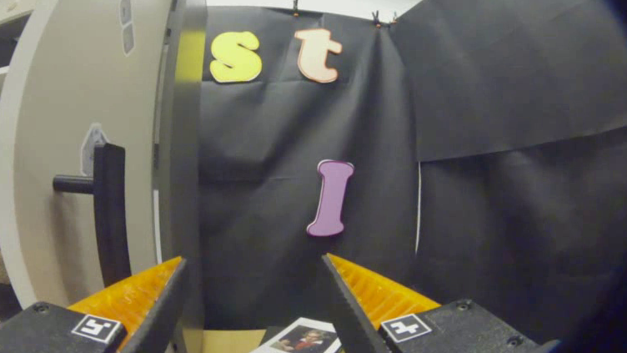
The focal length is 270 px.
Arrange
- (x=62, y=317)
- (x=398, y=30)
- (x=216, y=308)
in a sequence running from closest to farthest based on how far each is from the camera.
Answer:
(x=62, y=317) < (x=216, y=308) < (x=398, y=30)

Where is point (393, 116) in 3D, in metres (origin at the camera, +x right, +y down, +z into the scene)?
(0.306, -0.240, 0.935)

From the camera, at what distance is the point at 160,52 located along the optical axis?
0.891 ft

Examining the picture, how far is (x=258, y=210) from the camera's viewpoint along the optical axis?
0.830 m

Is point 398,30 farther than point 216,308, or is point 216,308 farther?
point 398,30

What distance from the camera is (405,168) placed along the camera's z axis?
0.936 meters

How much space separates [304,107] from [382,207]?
1.560 ft

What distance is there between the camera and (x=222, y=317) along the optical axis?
0.802m

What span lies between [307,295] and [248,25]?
1165mm

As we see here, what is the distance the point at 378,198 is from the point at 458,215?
12.11 inches

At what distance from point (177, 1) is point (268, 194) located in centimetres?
66.8

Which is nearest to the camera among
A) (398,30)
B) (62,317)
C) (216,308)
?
(62,317)

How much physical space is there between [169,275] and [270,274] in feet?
2.598

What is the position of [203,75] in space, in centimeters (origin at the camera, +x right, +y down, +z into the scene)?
(-36.6, -39.7, 80.4)

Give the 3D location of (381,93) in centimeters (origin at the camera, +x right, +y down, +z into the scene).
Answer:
(27.0, -34.1, 94.5)

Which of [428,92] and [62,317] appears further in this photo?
[428,92]

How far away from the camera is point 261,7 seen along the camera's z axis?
2.906 feet

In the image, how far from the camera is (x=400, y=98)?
3.070 ft

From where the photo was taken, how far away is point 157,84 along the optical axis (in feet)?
0.897

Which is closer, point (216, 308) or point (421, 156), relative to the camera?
point (216, 308)

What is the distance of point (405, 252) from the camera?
946 mm

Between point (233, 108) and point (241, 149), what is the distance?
0.159 metres

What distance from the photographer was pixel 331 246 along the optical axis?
89.2 cm
